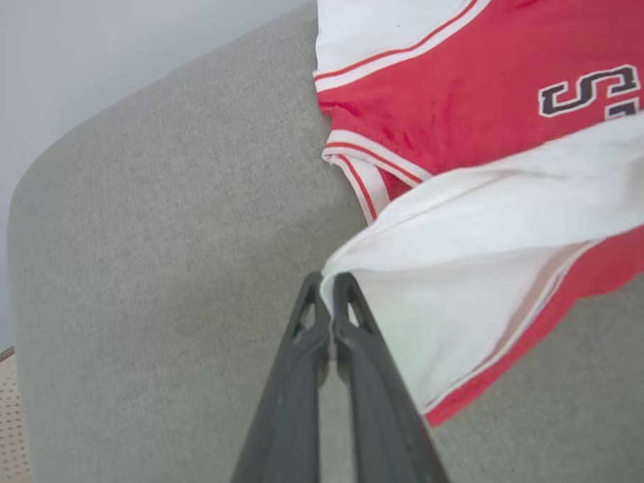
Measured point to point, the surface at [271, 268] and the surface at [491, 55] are 22.0 centimetres apart.
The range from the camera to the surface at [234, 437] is 23.3 centimetres.
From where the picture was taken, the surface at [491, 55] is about 23.4 centimetres away.
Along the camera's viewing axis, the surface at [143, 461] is 24.6 centimetres out.
